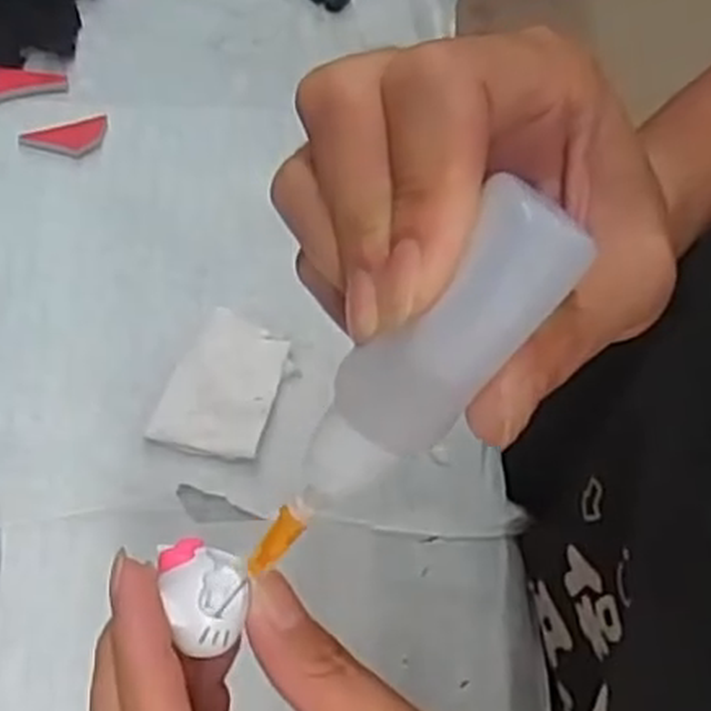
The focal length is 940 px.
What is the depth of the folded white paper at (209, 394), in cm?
36.6
